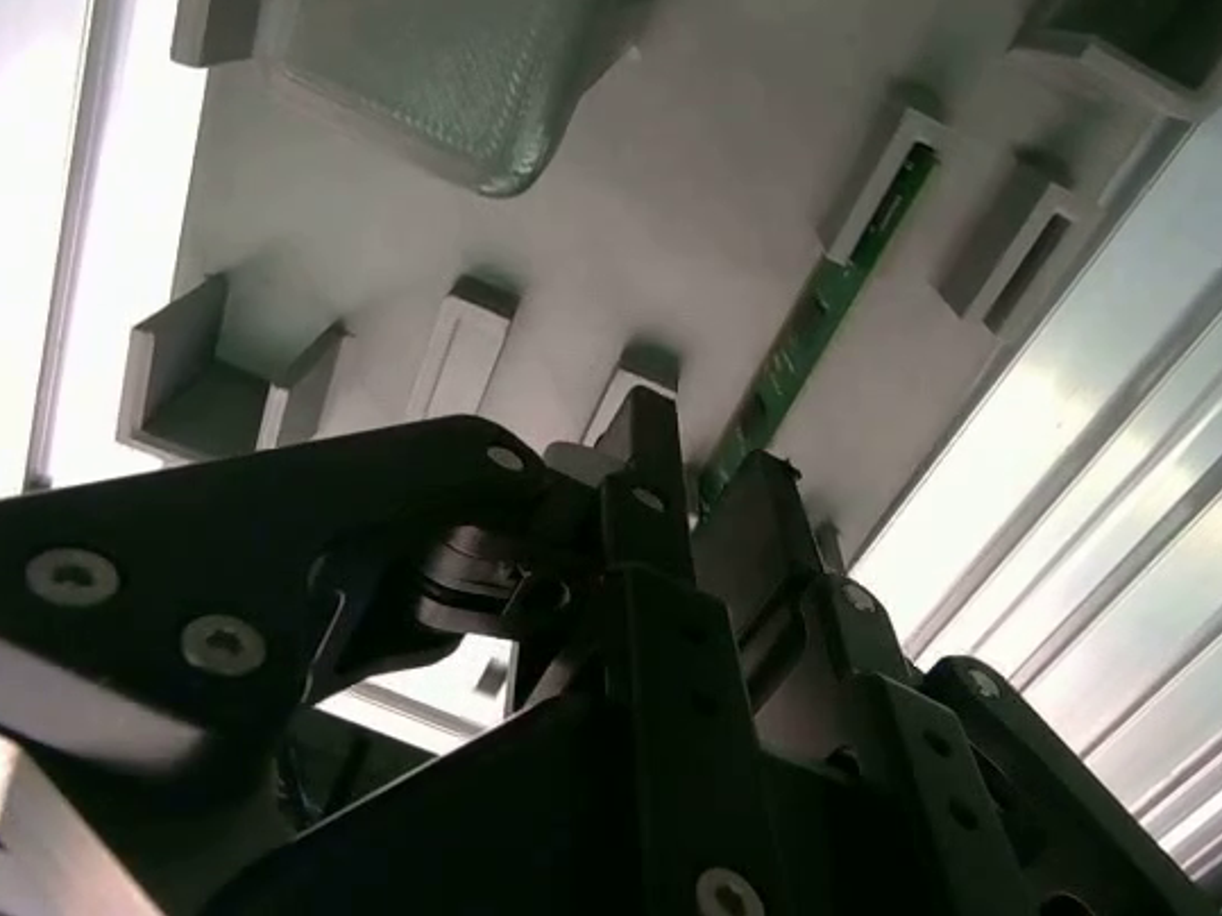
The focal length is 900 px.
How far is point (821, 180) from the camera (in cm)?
21.7
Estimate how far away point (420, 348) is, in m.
0.24
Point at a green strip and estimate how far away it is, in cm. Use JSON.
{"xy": [835, 284], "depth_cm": 21.5}
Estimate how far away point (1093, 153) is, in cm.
21.2
